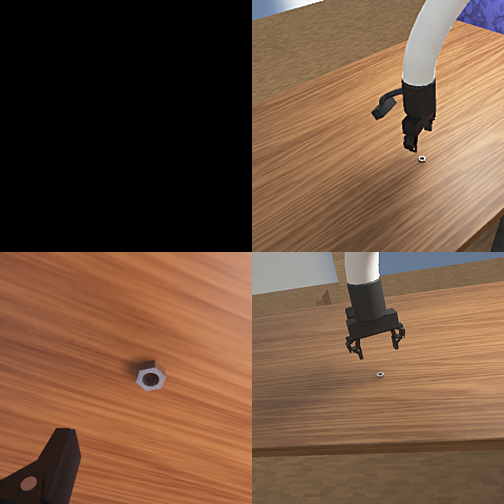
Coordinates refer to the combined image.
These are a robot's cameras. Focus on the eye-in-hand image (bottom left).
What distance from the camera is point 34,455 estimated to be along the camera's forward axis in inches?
8.42

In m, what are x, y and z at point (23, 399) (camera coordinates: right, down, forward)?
(-0.071, 0.015, 0.174)

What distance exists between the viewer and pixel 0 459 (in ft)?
0.727

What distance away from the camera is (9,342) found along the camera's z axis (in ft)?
0.479

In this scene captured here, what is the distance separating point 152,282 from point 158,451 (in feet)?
0.445

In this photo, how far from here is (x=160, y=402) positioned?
6.55 inches

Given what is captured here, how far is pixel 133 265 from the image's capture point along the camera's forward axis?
115 mm

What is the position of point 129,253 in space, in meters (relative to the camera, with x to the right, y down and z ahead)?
(0.002, -0.057, 0.112)

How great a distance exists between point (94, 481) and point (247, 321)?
0.635 ft

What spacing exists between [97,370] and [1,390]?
0.229ft

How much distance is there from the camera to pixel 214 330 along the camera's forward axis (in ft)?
0.430

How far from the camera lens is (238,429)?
0.177m

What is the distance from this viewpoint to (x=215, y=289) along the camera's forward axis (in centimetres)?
11.8

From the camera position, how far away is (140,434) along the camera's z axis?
7.41 inches

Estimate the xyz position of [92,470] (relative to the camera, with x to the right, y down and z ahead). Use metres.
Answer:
(-0.031, 0.084, 0.223)

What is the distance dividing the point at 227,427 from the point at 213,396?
1.33 inches

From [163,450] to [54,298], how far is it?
0.461 ft

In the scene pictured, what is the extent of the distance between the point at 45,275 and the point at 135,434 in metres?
0.124
